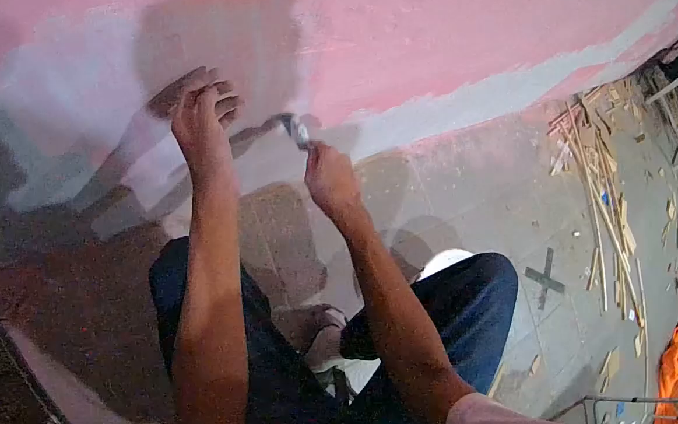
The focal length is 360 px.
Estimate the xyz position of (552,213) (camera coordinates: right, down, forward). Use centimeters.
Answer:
(109.5, 3.5, 159.3)

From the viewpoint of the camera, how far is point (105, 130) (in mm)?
436

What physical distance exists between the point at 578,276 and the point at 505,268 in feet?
4.479

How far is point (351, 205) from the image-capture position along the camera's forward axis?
47.8 centimetres

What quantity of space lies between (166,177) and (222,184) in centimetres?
43.6

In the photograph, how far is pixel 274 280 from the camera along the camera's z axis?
1.083 m

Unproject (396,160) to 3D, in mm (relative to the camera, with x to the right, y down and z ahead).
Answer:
(218, -189, 1325)

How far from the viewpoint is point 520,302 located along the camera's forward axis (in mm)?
1384

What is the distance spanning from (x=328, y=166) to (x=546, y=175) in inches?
63.49

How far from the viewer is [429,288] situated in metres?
0.645

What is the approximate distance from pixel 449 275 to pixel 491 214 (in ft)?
2.928

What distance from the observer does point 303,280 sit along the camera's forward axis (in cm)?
109.6

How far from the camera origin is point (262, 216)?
1130 mm

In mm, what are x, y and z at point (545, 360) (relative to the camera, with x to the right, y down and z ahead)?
(949, 685, 1330)

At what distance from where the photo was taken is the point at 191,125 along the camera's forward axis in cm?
35.6

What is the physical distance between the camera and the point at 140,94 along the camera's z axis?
1.307 feet
